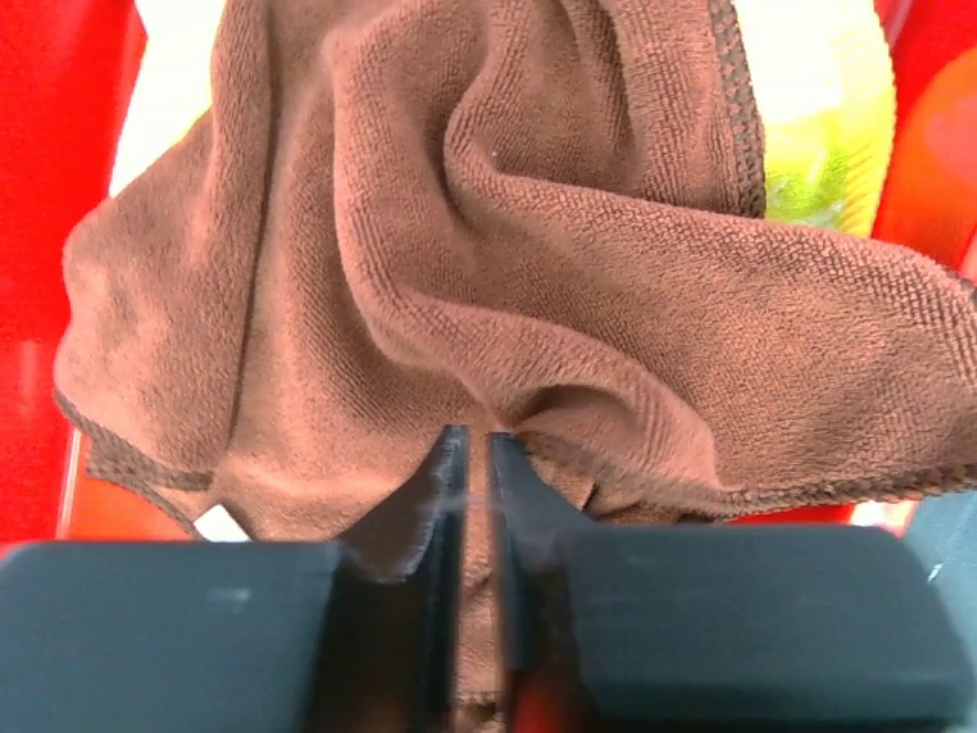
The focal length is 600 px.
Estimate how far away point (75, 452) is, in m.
0.26
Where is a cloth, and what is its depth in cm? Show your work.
Position in the image: (435, 213)
Edges: (64, 269), (942, 269)
Size in pixels = 942 - 64 = 878 px
Physical size ≈ 22.1 cm
Depth = focal length · physical size / size in pixels = 600 · 22.1 / 878 = 15.1 cm
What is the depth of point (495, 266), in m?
0.15
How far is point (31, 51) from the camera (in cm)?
19.1
